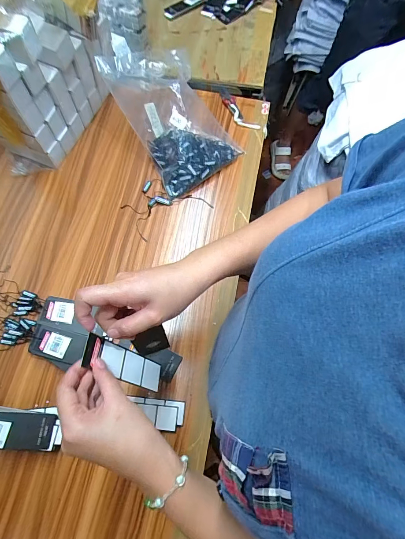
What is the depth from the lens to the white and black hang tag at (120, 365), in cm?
33.8
